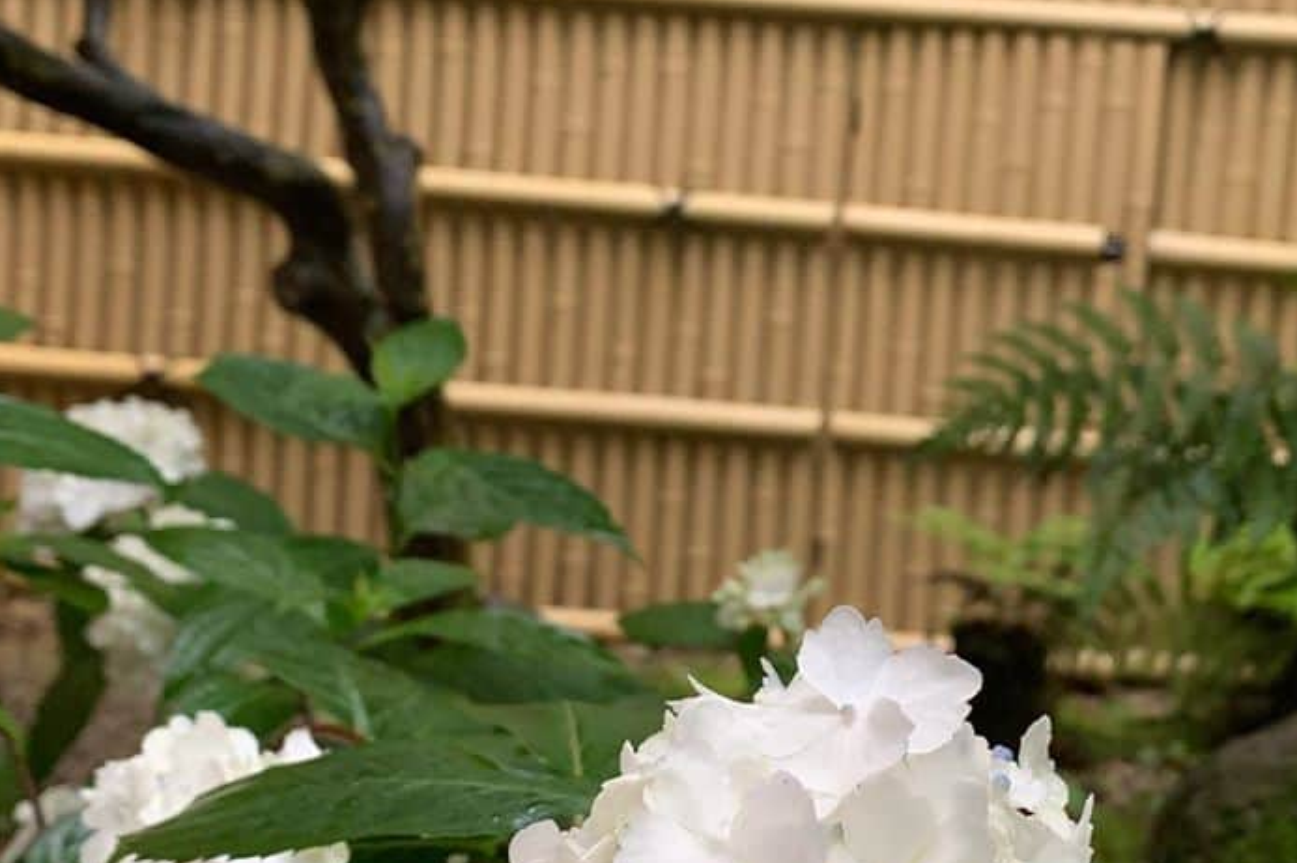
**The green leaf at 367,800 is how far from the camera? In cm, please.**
60.2

